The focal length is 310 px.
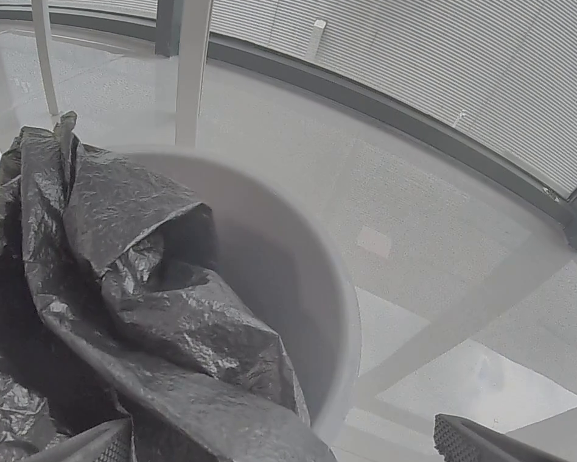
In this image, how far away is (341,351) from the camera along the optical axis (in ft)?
0.46

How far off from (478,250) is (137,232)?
72.8 cm

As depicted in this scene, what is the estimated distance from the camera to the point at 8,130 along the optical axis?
0.54m

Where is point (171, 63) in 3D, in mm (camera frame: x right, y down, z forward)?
(-370, -544, 923)

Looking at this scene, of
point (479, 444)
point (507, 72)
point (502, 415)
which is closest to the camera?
point (479, 444)

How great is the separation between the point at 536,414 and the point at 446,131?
2.637 feet

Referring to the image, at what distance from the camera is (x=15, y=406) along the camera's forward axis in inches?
3.48

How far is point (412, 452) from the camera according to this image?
1.060ft

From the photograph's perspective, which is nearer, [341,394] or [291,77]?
[341,394]

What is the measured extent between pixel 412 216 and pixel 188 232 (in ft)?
2.02

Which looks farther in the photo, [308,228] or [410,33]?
[410,33]

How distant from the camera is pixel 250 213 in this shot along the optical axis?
0.21 metres

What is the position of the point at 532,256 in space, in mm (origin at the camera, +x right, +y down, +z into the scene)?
(649, 52, 711)

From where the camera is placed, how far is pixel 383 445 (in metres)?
0.32

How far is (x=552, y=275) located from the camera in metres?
0.69

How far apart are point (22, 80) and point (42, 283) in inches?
40.48

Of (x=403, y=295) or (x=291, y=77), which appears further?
(x=291, y=77)

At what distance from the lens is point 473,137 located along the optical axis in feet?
3.08

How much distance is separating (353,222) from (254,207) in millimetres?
413

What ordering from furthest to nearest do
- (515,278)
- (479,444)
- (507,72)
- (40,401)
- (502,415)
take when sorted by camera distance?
(507,72), (515,278), (502,415), (40,401), (479,444)

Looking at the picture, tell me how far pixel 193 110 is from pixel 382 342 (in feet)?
1.30

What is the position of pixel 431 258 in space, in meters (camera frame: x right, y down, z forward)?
(0.283, 0.049, 0.587)

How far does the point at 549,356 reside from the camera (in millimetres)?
489
